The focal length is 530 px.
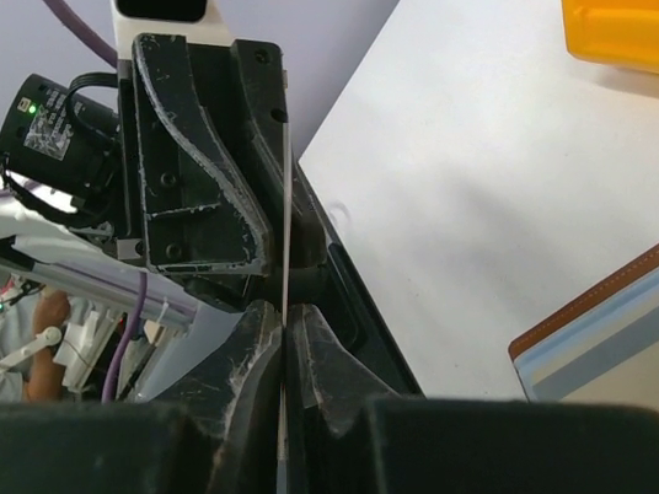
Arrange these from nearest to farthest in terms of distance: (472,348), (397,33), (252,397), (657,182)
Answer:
1. (252,397)
2. (657,182)
3. (472,348)
4. (397,33)

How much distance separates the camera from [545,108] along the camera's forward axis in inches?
14.02

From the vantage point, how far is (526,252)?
32.1 centimetres

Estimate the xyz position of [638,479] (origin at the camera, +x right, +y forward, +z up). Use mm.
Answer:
(18, 32, -13)

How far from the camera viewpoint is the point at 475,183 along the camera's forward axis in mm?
384

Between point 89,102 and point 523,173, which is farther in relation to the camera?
point 523,173

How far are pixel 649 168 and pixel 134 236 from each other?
0.254 metres

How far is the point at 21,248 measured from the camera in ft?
1.691

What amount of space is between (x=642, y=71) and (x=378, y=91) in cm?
30.7

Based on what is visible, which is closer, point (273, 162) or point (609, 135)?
point (273, 162)

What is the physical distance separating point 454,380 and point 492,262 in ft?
0.254

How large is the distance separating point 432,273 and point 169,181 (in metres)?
0.224

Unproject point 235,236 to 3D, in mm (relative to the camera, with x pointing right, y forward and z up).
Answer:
(-33, 185, 4)

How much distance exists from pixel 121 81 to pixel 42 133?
7.2 cm

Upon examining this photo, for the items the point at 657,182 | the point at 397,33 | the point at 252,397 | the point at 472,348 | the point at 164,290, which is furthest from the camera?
the point at 164,290

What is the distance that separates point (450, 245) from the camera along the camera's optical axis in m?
0.380

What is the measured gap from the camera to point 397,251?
431 millimetres

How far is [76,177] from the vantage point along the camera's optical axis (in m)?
0.279

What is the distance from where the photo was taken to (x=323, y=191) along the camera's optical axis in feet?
1.953

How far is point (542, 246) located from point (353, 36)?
1.491 feet

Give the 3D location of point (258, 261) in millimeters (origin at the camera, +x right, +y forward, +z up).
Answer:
(-23, 171, -5)

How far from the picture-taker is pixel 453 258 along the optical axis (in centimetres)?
37.3

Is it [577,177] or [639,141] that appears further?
[577,177]
